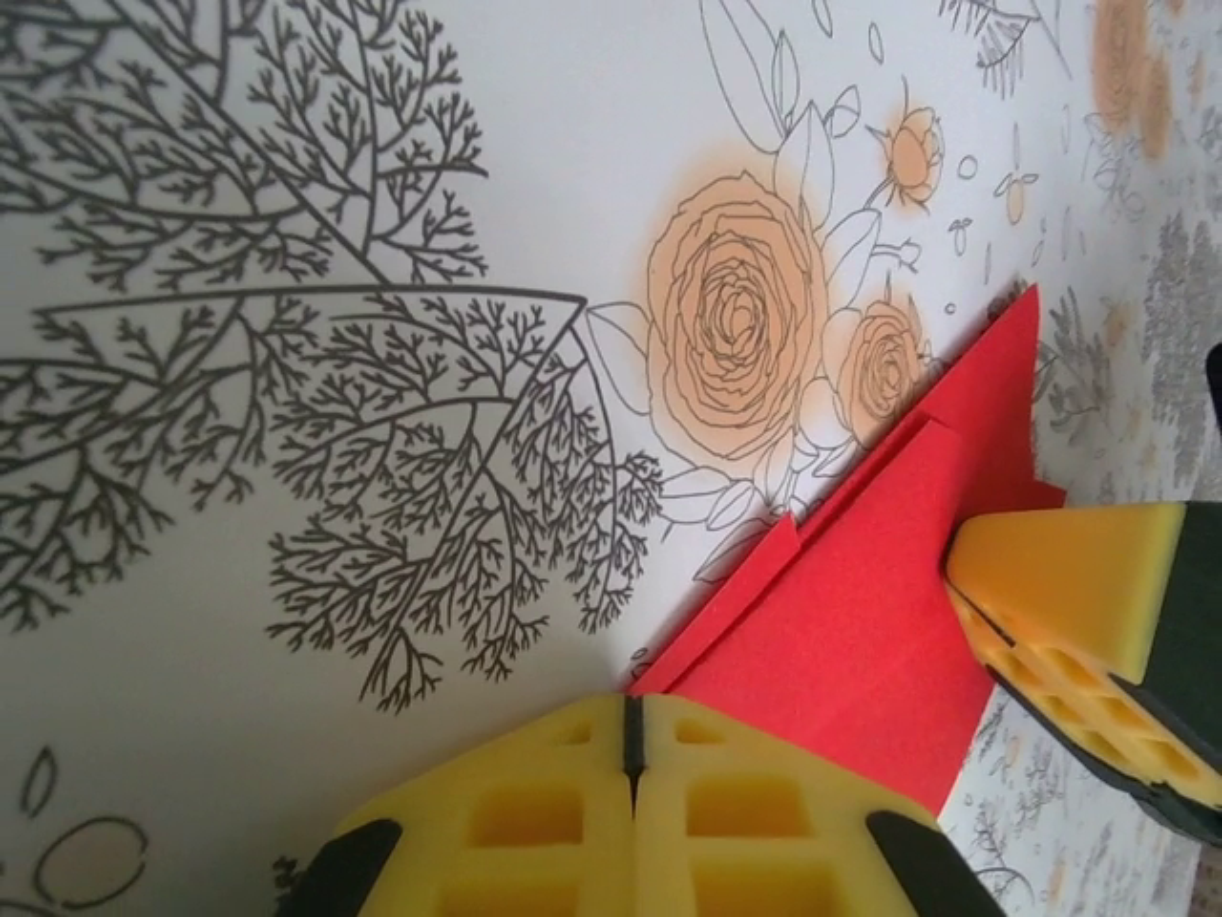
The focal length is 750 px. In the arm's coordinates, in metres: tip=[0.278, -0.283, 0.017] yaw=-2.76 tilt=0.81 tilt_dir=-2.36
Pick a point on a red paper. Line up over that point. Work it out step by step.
Red paper: at (829, 644)
Going straight down, the gripper lands at: (611, 721)
Error right in the picture ≈ 0.049 m
Error up in the picture ≈ -0.005 m, ignoring height (the point only appears above the landing spot because of the viewpoint)
Picture right, in the arm's axes = (cos(yaw), sin(yaw)) = (cos(-2.76), sin(-2.76)) = (-0.928, -0.372)
Picture up, in the arm's axes = (-sin(yaw), cos(yaw)) = (0.372, -0.928)
Move = error right × picture right + error up × picture up = 0.049 × (-0.928, -0.372) + (-0.005) × (0.372, -0.928) = (-0.047, -0.014) m
Goal = tip + move = (0.278, -0.283) + (-0.047, -0.014) = (0.231, -0.297) m
Length of the move = √((-0.047)² + (-0.014)²) = 0.049 m
Lined up before moving (within 0.02 m)? 0.049 ≥ 0.02, so no
